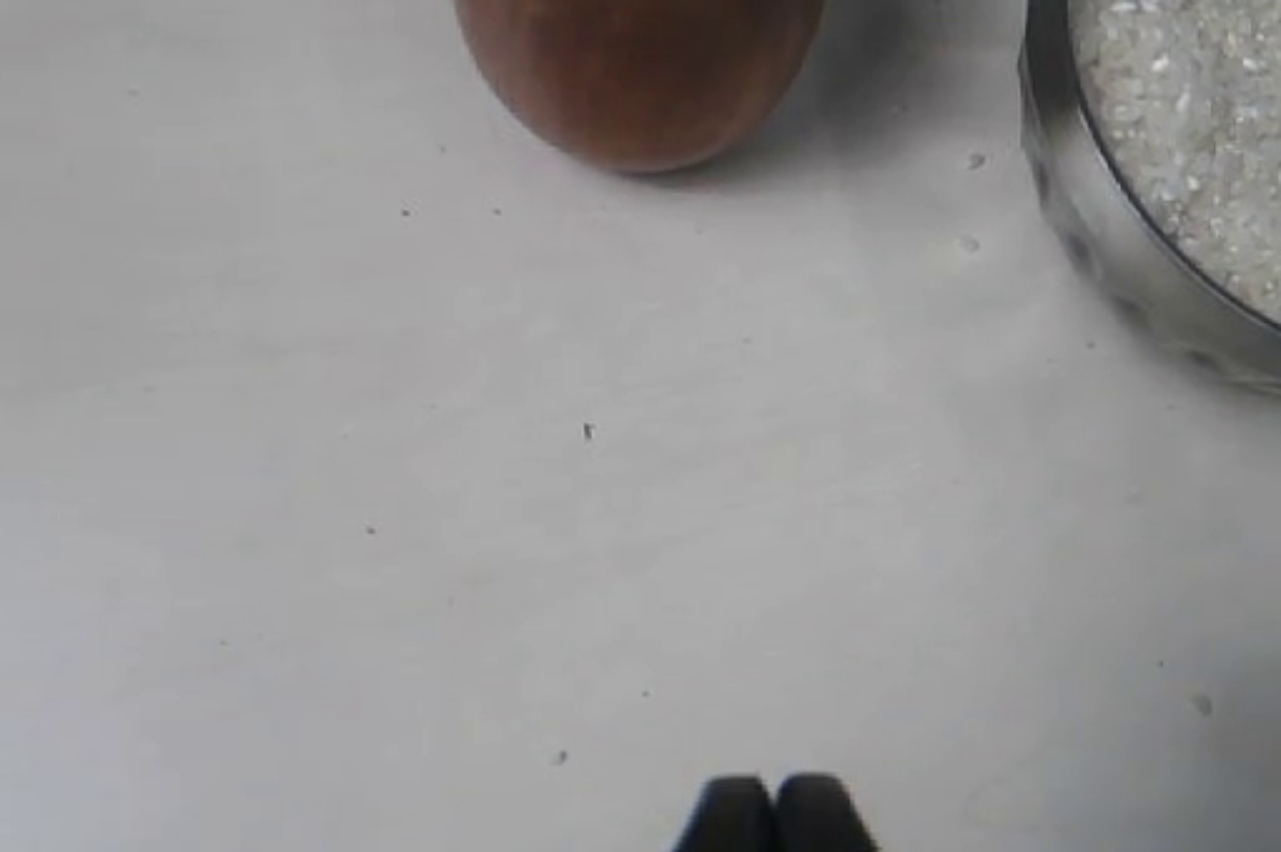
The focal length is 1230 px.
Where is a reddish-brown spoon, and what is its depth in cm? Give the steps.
Position in the image: (630, 83)
Endpoints: (490, 85), (788, 85)
Apparent span = 788 - 490 = 298 px
True span ≈ 6.0 cm
Depth = focal length · true span / apparent span = 1230 · 6.0 / 298 = 24.8 cm
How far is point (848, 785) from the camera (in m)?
0.266
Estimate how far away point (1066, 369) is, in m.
0.295
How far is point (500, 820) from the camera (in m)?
0.252
